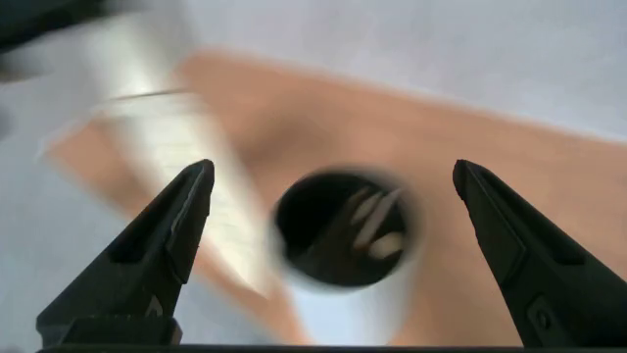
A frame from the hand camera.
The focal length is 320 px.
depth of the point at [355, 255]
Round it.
31 centimetres
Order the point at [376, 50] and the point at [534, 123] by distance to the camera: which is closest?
the point at [534, 123]
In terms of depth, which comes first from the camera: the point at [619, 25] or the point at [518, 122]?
the point at [619, 25]
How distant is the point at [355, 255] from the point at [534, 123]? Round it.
52 centimetres
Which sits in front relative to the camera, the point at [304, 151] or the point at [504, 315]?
the point at [504, 315]
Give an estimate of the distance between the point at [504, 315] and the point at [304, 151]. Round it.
49 centimetres
